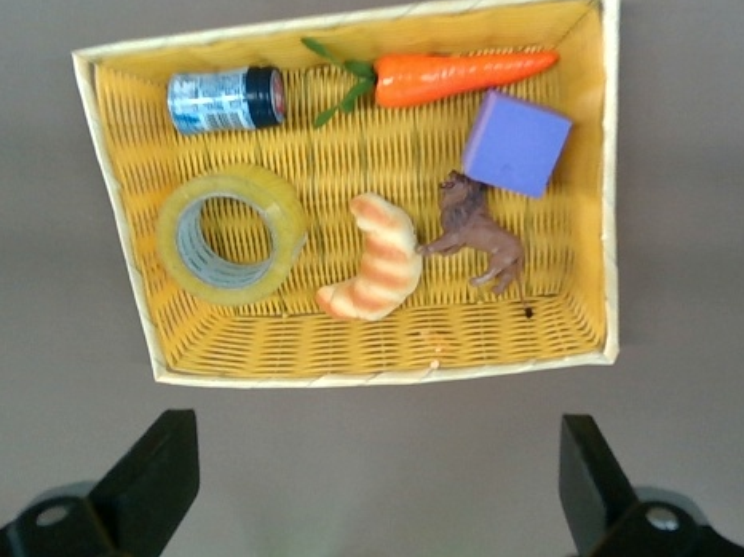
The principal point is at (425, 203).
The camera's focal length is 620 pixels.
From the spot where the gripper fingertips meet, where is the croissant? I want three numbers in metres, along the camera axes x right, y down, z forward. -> (-0.021, 0.001, 0.349)
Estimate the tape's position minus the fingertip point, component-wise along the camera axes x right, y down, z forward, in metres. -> (-0.153, 0.004, 0.340)
